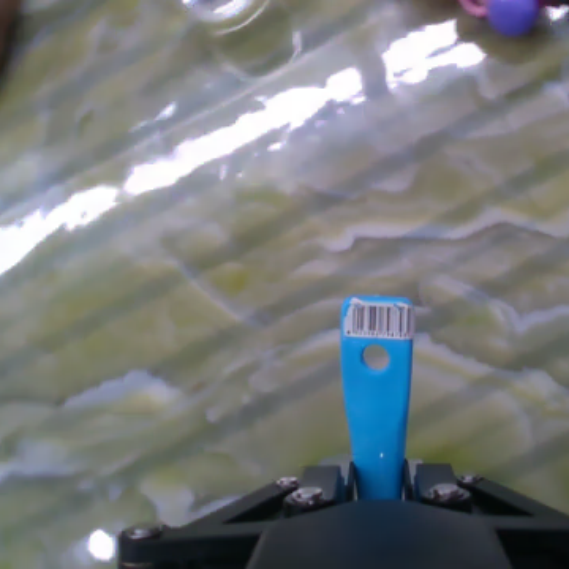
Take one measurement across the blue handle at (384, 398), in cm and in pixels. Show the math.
Physical size ~ 1.4 cm
Edge pixels: (345, 398), (408, 398)
Apparent size = 408 - 345 = 63 px
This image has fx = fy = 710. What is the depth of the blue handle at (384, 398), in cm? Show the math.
Distance from the camera = focal length * physical size / apparent size = 710 * 1.4 / 63 = 15.8 cm
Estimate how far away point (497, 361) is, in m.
0.347
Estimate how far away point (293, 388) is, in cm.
35.5
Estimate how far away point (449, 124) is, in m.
0.364
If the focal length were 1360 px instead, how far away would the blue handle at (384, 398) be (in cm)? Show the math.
Distance from the camera = focal length * physical size / apparent size = 1360 * 1.4 / 63 = 30.2 cm
